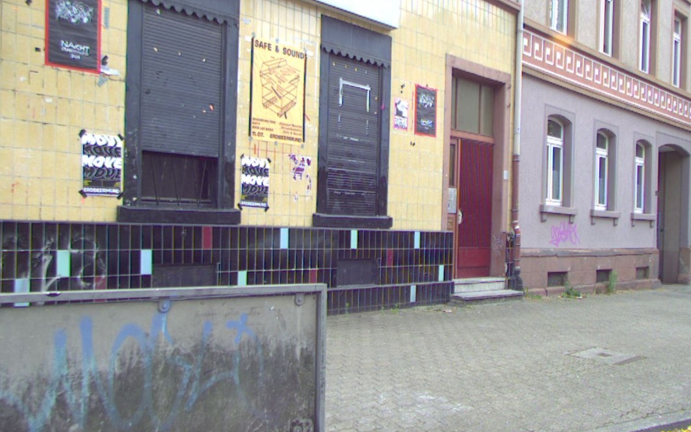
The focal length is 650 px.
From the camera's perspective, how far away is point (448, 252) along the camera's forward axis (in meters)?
10.4

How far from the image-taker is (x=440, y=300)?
405 inches

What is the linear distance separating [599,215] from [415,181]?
20.4 feet

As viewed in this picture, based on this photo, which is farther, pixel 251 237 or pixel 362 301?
pixel 362 301

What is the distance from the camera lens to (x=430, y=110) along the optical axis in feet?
33.8

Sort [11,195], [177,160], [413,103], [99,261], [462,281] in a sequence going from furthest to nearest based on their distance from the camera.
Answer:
[462,281] → [413,103] → [177,160] → [99,261] → [11,195]

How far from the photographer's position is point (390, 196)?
9.68 m

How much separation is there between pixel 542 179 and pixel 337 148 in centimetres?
547

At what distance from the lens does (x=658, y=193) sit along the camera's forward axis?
771 inches

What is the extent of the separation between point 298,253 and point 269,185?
94cm

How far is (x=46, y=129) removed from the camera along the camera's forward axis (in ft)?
20.3

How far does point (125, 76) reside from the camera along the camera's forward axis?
672 cm

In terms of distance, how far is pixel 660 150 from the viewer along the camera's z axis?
1695 centimetres

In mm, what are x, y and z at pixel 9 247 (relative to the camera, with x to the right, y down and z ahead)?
(-3030, 273, 5808)

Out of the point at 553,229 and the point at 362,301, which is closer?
the point at 362,301

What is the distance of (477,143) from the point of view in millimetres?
11517

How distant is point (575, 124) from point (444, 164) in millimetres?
4488

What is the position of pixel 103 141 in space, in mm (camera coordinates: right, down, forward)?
(-2462, -728, 6588)

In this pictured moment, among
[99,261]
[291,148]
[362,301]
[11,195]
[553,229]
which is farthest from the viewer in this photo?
[553,229]

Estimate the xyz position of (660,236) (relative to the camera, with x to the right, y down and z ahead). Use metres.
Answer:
(9.23, 0.59, 19.46)

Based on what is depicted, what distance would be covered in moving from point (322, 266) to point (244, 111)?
220 cm

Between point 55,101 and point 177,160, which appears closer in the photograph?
point 55,101

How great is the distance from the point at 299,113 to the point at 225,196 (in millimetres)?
1551
